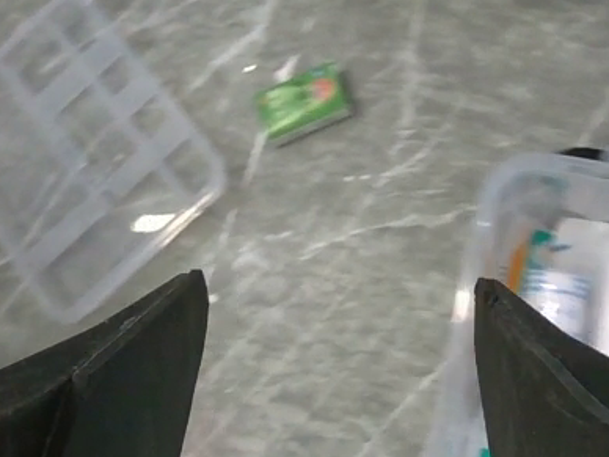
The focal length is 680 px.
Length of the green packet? Around 0.062 m.
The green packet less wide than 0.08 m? Yes.
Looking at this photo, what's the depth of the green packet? Around 0.449 m.
